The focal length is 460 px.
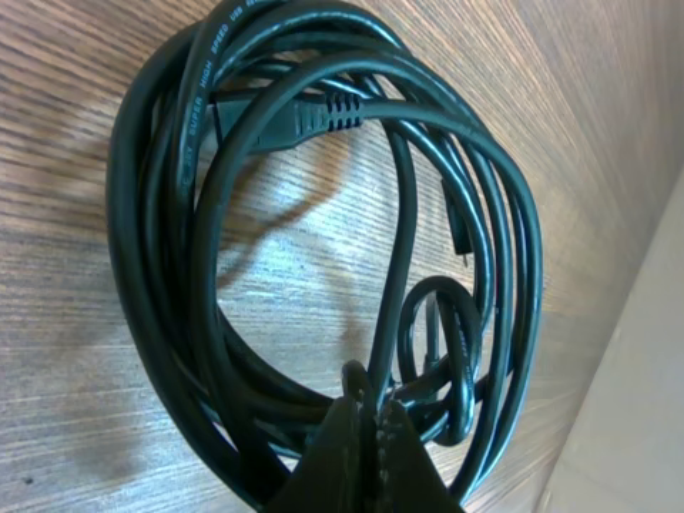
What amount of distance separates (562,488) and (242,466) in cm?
85.8

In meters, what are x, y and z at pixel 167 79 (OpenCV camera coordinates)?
(-0.037, -0.038, 0.100)

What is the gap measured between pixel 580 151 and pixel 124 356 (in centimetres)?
35.9

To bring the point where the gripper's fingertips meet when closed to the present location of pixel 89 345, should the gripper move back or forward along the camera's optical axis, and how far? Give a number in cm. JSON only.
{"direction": "forward", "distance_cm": 3.9}

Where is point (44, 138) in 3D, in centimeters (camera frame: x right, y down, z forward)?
(-6.8, -2.7, 11.0)

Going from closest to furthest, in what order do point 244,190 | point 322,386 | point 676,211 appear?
point 244,190, point 322,386, point 676,211

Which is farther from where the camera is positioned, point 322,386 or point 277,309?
point 322,386

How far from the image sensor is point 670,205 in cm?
74.7

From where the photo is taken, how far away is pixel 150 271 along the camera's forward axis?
9.5 cm

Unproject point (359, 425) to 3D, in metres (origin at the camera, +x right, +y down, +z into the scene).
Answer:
(0.003, 0.030, 0.082)

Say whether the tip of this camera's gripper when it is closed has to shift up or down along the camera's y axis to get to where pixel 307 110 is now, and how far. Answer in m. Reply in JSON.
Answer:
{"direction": "up", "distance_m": 0.072}

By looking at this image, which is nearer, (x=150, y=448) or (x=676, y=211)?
(x=150, y=448)

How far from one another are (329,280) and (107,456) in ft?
0.326

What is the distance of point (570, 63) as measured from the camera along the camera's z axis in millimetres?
296

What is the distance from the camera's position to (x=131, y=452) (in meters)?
0.156

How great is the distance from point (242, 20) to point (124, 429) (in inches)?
4.98

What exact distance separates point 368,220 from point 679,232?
0.765 metres

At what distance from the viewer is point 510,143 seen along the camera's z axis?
0.272 metres

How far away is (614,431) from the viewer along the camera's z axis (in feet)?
2.417

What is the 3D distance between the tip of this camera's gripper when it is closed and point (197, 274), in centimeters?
4.6

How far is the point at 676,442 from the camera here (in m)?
0.680

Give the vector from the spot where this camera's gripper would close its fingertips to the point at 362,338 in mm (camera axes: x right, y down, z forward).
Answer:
(5, 7, 134)

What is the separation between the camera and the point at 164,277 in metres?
0.097

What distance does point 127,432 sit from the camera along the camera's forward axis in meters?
0.152

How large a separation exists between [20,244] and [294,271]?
0.089 meters

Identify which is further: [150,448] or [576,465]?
[576,465]

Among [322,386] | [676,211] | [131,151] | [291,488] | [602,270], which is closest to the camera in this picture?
[291,488]
